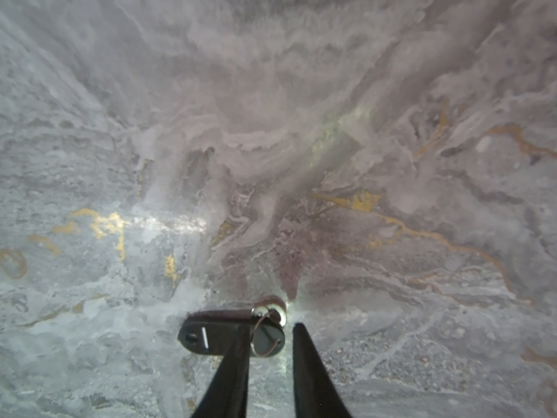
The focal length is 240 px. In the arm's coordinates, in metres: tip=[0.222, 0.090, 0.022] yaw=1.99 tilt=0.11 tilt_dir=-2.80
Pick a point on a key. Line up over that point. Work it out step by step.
Key: pixel (220, 337)
Going straight down, the gripper lands at: (267, 312)
Offset right in the image ≈ -0.021 m
Offset up in the image ≈ -0.011 m
Image right, in the arm's axes = (cos(yaw), sin(yaw)) = (cos(1.99), sin(1.99)) = (-0.407, 0.913)
Image up, in the arm's axes = (-sin(yaw), cos(yaw)) = (-0.913, -0.407)
Move = offset right × image right + offset up × image up = -0.021 × (-0.407, 0.913) + (-0.011) × (-0.913, -0.407) = (0.019, -0.015) m
Goal = tip + move = (0.222, 0.090) + (0.019, -0.015) = (0.241, 0.075) m
Distance to move = √(0.019² + (-0.015)²) = 0.024 m
Lined up before the move (within 0.02 m)? 0.024 ≥ 0.02, so no
